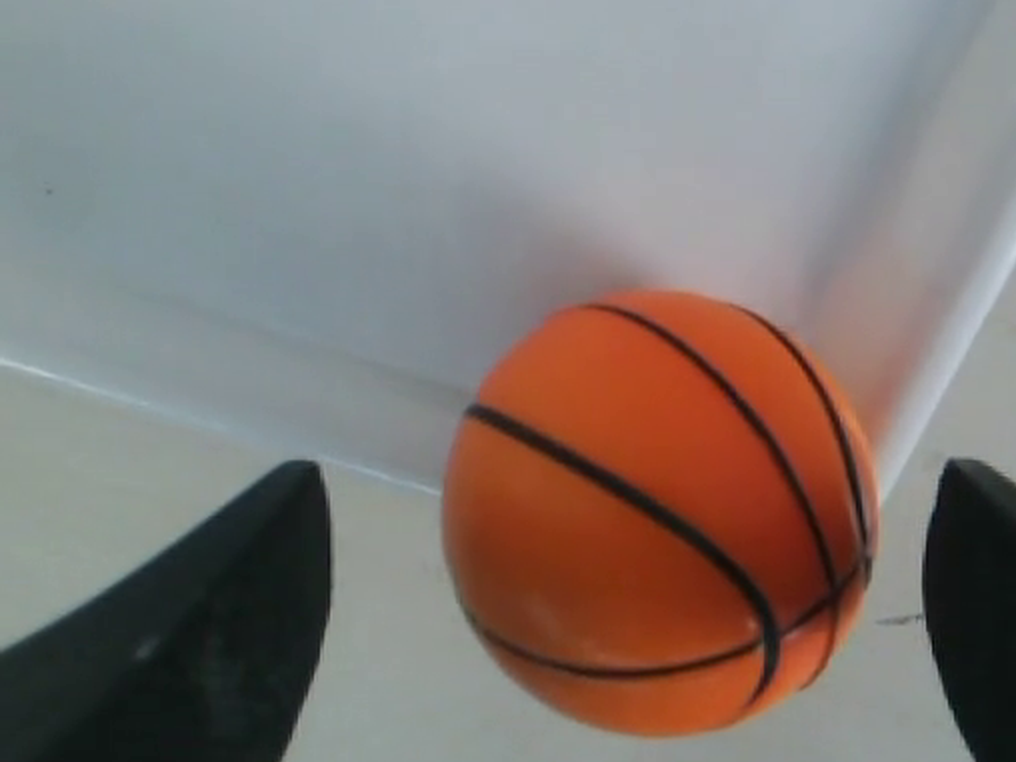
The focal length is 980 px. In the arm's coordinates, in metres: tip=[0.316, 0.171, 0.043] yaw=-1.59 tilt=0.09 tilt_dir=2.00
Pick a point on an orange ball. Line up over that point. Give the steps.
Orange ball: at (661, 507)
Where the gripper would land: (632, 532)
Offset right in the picture ≈ 0.003 m
Offset up in the picture ≈ 0.008 m
Picture right, in the arm's axes = (cos(yaw), sin(yaw)) = (cos(-1.59), sin(-1.59)) = (-0.019, -1.000)
Picture up, in the arm's axes = (-sin(yaw), cos(yaw)) = (1.000, -0.019)
Move = offset right · picture right + offset up · picture up = 0.003 · (-0.019, -1.000) + 0.008 · (1.000, -0.019) = (0.008, -0.003) m
Target = tip + move = (0.316, 0.171) + (0.008, -0.003) = (0.324, 0.168) m
Distance to move = √(0.008² + (-0.003)²) = 0.009 m
Lined up before moving (within 0.02 m)? 0.009 < 0.02, so yes
